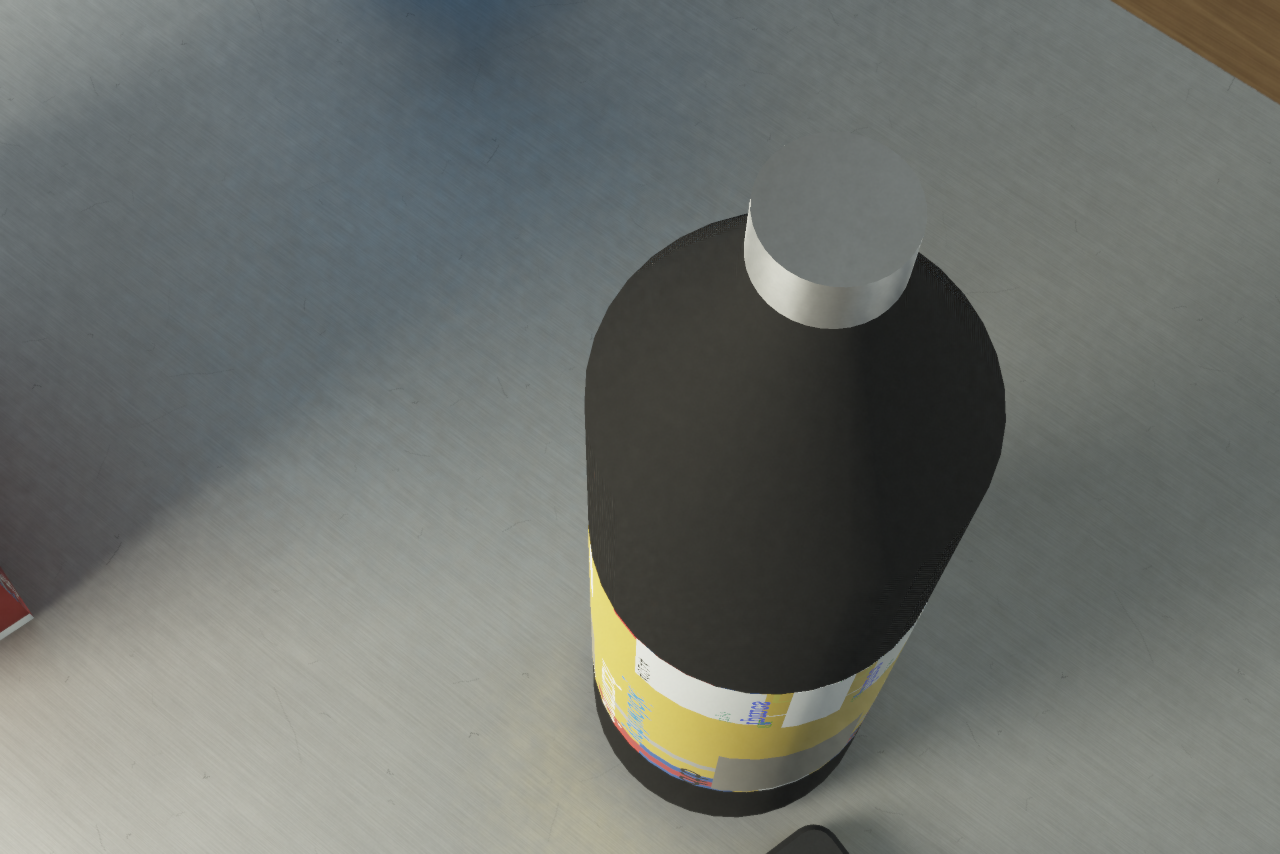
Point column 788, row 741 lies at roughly 48.4 centimeters from the camera.
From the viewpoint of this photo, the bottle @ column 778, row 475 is 34.5 centimeters away.
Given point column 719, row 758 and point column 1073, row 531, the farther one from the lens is point column 1073, row 531.
